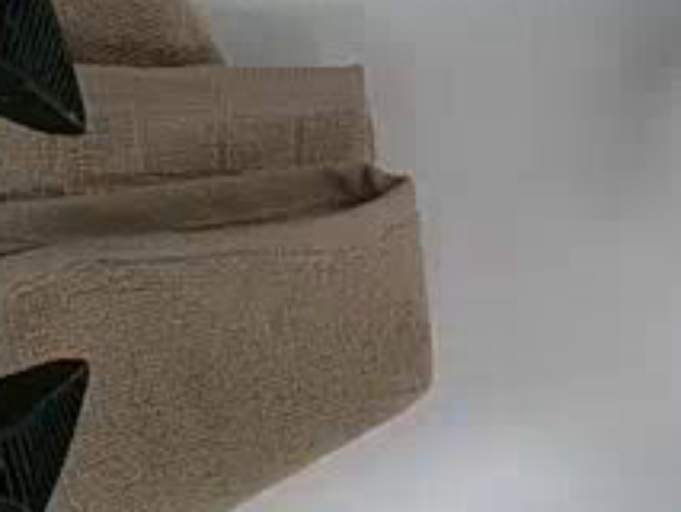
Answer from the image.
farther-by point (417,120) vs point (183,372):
7 centimetres.
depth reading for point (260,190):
26 centimetres.
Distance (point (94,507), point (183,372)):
5 centimetres.
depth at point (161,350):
24 centimetres.
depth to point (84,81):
23 centimetres.
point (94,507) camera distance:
23 centimetres.
